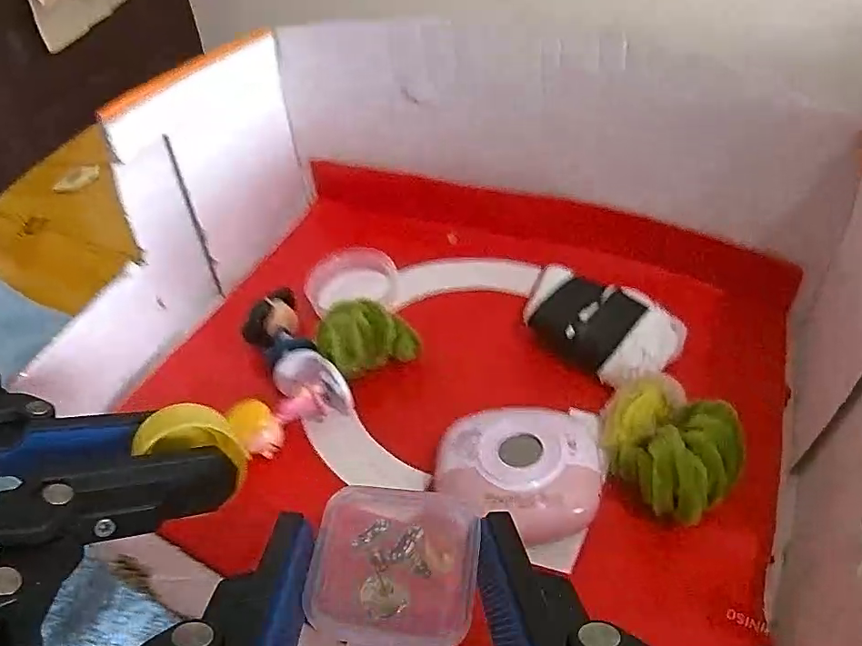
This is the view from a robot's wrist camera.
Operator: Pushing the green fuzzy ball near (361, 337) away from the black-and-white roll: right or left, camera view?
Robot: left
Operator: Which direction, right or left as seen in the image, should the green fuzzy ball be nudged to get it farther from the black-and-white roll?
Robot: left
